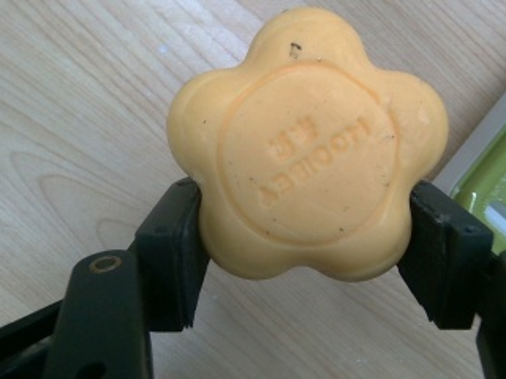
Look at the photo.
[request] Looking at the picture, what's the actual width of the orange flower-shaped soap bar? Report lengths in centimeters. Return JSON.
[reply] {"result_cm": 6.0}
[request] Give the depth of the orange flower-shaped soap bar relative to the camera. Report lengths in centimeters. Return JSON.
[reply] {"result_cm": 7.0}
